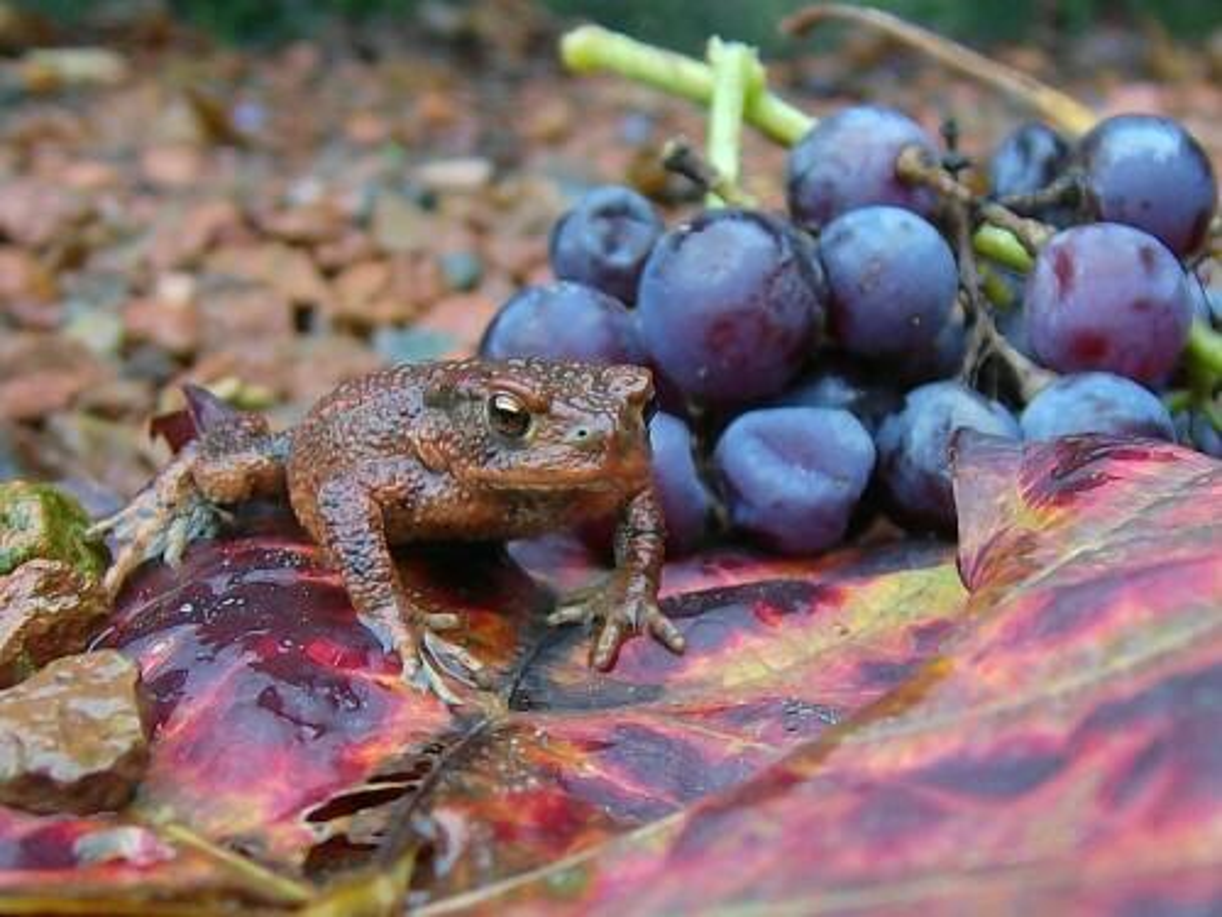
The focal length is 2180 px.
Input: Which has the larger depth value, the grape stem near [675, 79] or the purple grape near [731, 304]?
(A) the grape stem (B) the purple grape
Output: (A)
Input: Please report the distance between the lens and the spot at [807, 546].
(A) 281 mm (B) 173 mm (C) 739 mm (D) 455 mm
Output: (B)
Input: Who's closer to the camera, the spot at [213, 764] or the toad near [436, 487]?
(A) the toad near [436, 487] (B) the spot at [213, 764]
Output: (B)
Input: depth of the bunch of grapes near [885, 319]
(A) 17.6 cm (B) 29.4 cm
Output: (A)
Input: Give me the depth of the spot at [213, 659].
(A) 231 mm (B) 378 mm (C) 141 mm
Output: (C)
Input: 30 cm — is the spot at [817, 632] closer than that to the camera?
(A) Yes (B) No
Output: (A)
